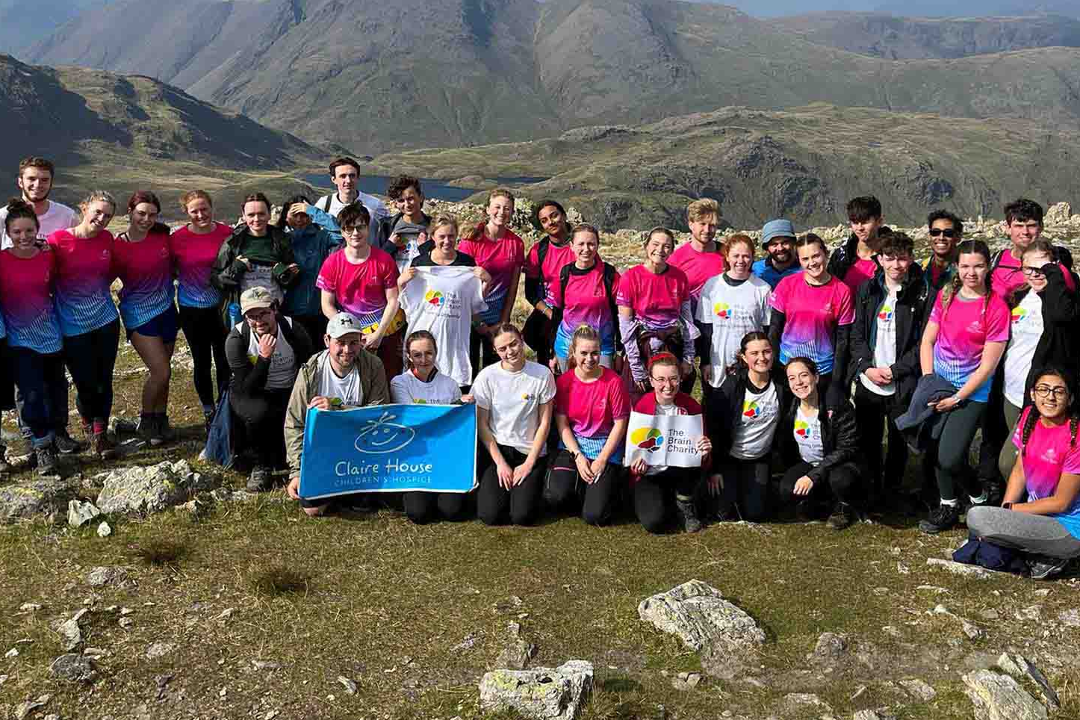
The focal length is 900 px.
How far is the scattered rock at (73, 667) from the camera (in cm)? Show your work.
Edges: (50, 668), (97, 668)
Real span ≈ 35.8 cm
Span in pixels = 97 - 50 = 47 px
Distance = focal length · real span / span in pixels = 900 · 35.8 / 47 = 685.5 cm
